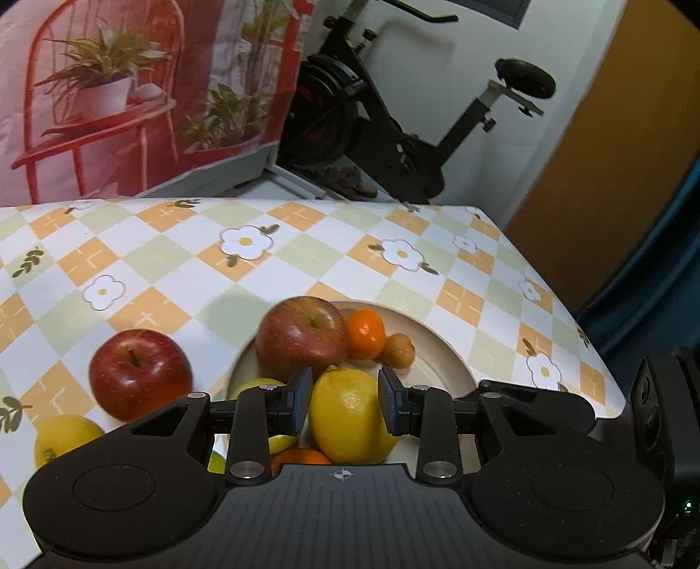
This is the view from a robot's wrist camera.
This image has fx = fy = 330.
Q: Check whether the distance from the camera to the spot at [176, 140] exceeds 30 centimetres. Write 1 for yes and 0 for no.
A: 1
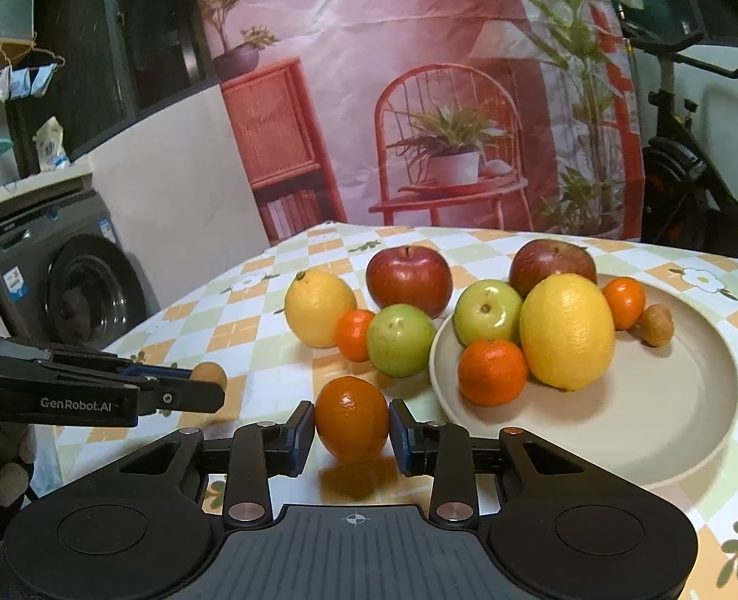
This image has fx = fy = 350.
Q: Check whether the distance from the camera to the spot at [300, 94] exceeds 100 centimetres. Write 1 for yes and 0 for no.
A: 0
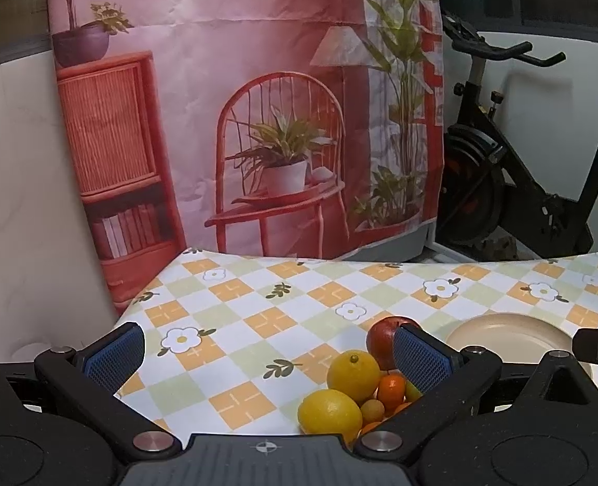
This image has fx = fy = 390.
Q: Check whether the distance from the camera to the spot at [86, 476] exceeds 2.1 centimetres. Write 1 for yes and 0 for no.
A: 1
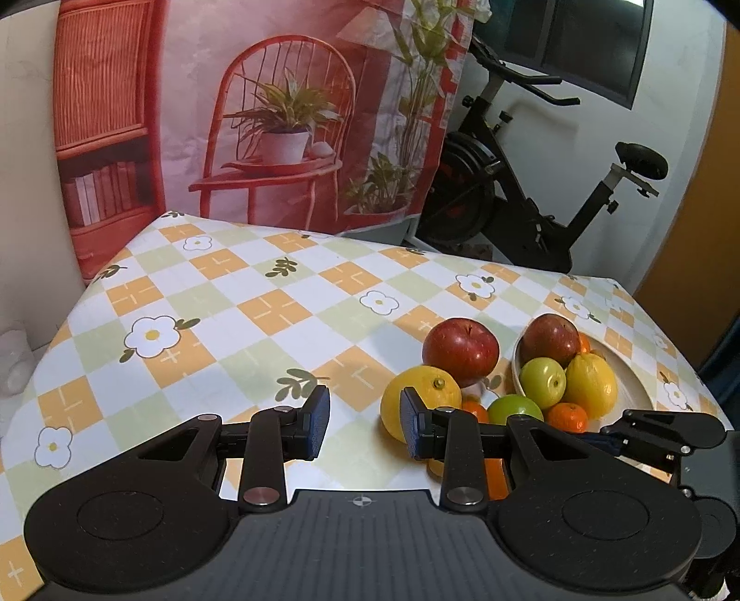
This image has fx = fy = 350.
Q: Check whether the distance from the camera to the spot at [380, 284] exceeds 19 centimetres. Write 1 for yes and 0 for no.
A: 1
